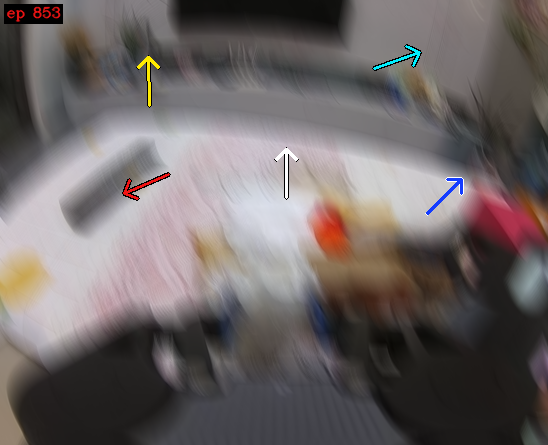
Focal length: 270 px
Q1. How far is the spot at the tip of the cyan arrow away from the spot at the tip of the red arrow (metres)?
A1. approximately 1.90 m

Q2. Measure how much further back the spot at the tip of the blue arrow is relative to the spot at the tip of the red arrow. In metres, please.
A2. approximately 0.18 m

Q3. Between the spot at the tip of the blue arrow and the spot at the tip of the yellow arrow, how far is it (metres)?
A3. approximately 2.03 m

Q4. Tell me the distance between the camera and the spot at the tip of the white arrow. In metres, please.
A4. approximately 0.52 m

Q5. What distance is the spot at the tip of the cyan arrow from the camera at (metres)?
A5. approximately 1.36 m

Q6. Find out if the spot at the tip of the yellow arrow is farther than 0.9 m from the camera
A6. yes

